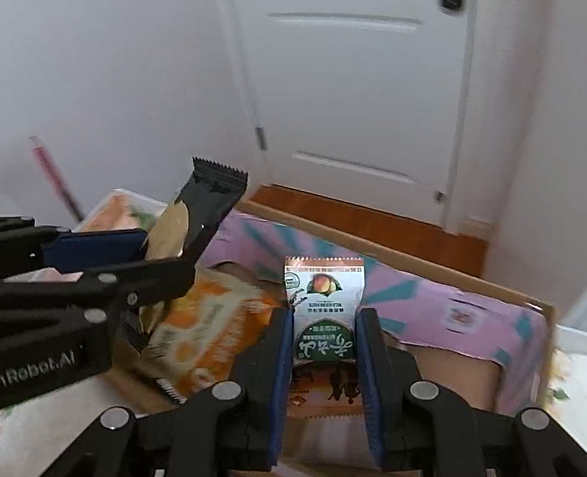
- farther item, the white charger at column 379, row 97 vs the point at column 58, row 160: No white charger in view
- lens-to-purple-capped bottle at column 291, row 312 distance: Purple-capped bottle not found
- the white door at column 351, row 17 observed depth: 89.4 centimetres
